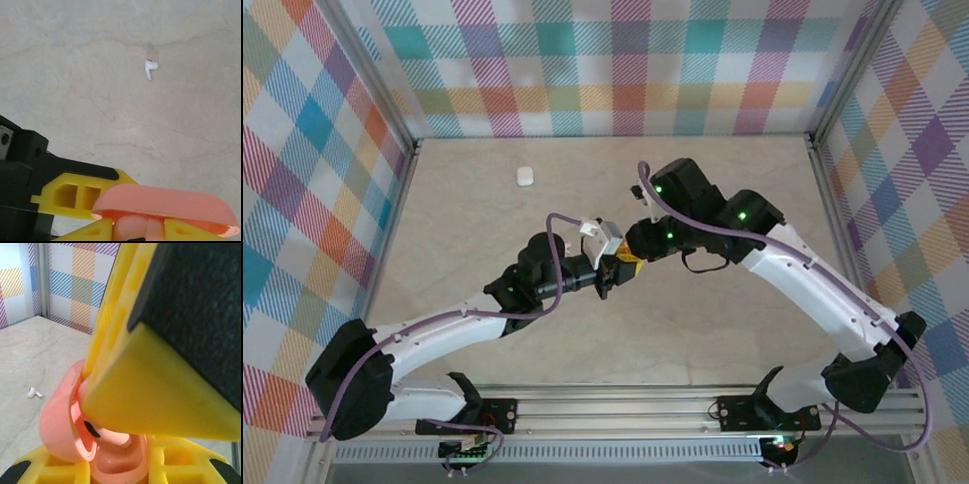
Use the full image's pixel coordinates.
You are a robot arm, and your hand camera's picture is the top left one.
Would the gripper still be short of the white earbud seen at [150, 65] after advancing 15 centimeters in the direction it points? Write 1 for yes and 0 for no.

1

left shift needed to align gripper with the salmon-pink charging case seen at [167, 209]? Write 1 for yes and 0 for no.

0

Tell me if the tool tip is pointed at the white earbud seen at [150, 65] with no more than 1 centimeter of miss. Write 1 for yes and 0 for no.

0

